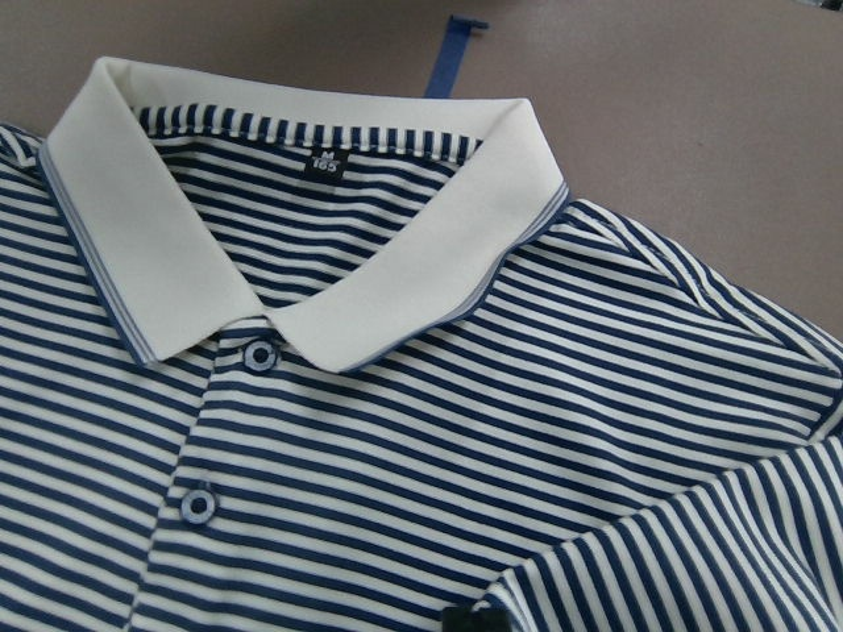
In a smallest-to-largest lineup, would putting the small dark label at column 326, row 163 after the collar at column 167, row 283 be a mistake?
Yes
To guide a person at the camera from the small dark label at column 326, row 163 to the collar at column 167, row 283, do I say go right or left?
Left
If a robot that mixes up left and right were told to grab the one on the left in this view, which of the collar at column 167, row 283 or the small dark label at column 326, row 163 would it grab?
The small dark label
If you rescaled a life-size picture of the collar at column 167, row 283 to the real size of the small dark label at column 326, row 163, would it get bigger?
No
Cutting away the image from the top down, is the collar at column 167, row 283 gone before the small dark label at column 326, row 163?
No
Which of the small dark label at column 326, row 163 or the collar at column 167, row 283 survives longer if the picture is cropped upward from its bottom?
The small dark label
